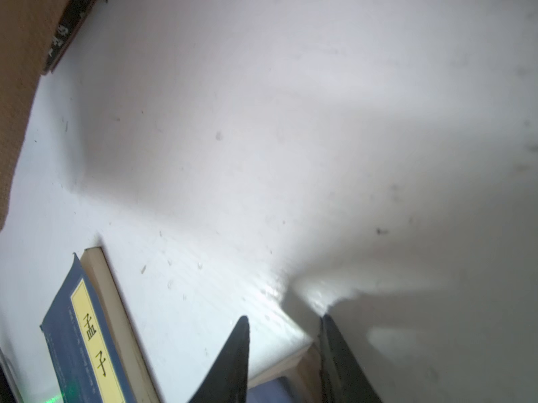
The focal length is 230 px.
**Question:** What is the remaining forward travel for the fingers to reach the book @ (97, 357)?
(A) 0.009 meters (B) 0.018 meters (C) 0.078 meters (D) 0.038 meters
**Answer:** D

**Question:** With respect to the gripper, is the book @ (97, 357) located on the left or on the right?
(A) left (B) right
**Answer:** A

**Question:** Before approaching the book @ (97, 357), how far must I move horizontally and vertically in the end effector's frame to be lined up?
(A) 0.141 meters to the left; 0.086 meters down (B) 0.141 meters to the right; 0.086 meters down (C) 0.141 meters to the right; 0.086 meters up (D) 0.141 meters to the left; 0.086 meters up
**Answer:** A

